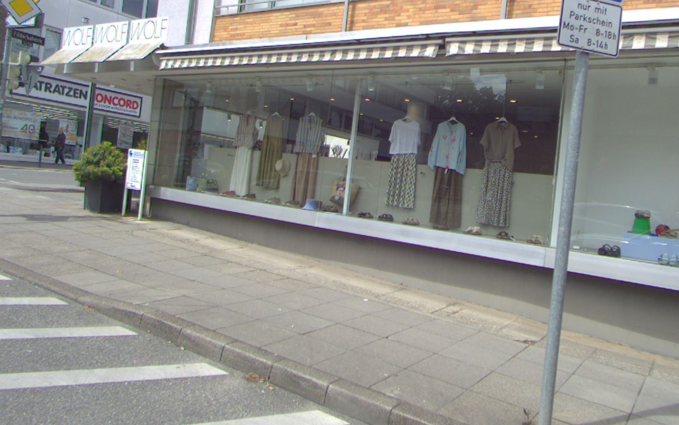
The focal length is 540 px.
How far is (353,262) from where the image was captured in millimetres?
7559

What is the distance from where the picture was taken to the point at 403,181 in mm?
7803

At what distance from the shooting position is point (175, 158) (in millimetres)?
10894

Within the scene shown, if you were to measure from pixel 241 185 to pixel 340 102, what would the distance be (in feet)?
7.97

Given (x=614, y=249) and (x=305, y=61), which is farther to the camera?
(x=305, y=61)

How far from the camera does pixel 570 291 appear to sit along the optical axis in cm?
566

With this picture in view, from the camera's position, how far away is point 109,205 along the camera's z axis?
417 inches

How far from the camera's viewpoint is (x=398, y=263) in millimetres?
7074

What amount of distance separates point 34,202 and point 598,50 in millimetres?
11401

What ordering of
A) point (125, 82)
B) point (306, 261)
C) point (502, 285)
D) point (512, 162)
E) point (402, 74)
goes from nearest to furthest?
1. point (502, 285)
2. point (512, 162)
3. point (402, 74)
4. point (306, 261)
5. point (125, 82)

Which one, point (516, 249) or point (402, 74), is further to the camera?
point (402, 74)

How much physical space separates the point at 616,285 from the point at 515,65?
258cm

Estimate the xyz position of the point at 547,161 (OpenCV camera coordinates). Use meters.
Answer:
(6.08, -1.43, 15.21)

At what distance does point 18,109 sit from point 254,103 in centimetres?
2014

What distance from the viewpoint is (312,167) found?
347 inches

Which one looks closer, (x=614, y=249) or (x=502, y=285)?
(x=614, y=249)

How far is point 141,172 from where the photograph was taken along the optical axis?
396 inches

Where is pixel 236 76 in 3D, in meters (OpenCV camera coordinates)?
(-1.71, -2.20, 9.19)

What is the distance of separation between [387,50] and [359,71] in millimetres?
998

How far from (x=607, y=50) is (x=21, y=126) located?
2879 cm

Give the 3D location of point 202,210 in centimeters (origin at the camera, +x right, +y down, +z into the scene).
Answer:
(-237, -3, 976)

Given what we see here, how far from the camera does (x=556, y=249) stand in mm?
5915

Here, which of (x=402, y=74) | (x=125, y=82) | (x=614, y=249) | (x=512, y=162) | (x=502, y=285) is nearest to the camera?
(x=614, y=249)
